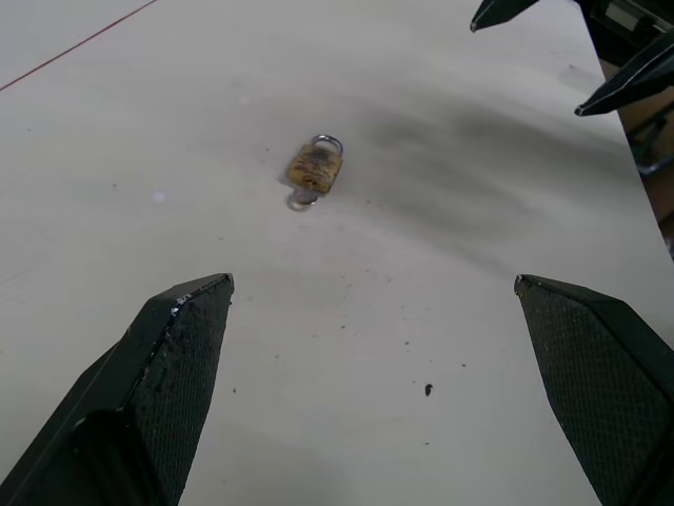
Query: What's farther from the viewpoint: pixel (611,409) or pixel (401,298)?
Result: pixel (401,298)
Query: Tell me the distance from the viewpoint to pixel (155,404). I need it in metres. Round it. Just the number.
Result: 0.06
Query: How far off is pixel (277,237) from whoever took this picture? I need it in metres. Round it. Just the number.
Result: 0.18
